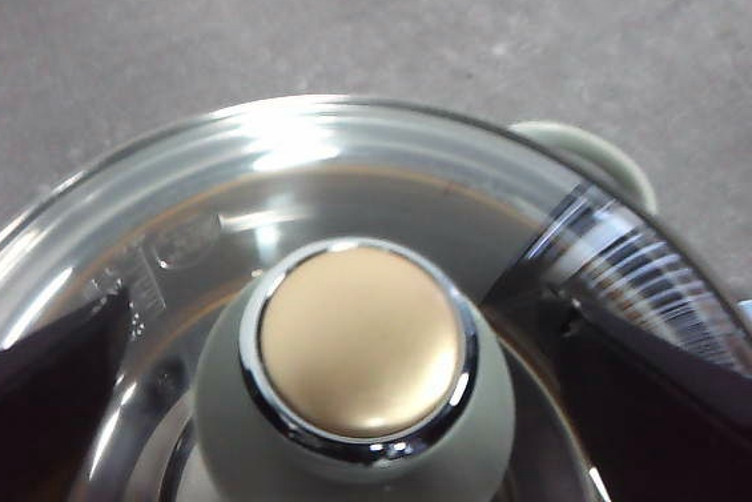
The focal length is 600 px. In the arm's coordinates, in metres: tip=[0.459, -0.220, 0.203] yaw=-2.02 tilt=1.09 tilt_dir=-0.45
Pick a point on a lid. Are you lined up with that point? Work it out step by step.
Lid: at (206, 201)
Going straight down, the gripper lands at: (336, 305)
Gap right in the picture ≈ -0.046 m
Gap up in the picture ≈ 0.071 m
Picture right, in the arm's axes = (cos(yaw), sin(yaw)) = (cos(-2.02), sin(-2.02)) = (-0.434, -0.901)
Picture up, in the arm's axes = (-sin(yaw), cos(yaw)) = (0.901, -0.434)
Move = gap right × picture right + gap up × picture up = -0.046 × (-0.434, -0.901) + 0.071 × (0.901, -0.434) = (0.084, 0.011) m
Goal = tip + move = (0.459, -0.220) + (0.084, 0.011) = (0.543, -0.209) m
Length of the move = √(0.084² + 0.011²) = 0.085 m
Lined up (within 0.02 m)? 0.085 ≥ 0.02, so no
